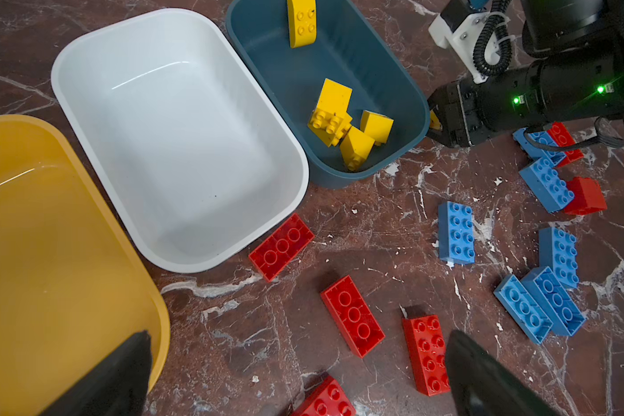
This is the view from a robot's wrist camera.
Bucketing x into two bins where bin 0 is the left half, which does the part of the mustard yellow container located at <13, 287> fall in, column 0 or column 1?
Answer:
Column 0.
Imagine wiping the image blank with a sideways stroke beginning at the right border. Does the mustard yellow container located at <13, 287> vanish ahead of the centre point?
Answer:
No.
